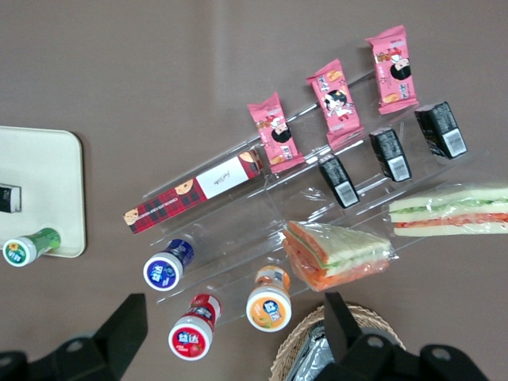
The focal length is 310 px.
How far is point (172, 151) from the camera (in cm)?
58.8
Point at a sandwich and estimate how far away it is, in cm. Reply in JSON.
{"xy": [452, 209], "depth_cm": 34.5}
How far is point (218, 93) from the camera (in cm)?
55.8
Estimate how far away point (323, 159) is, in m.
0.433
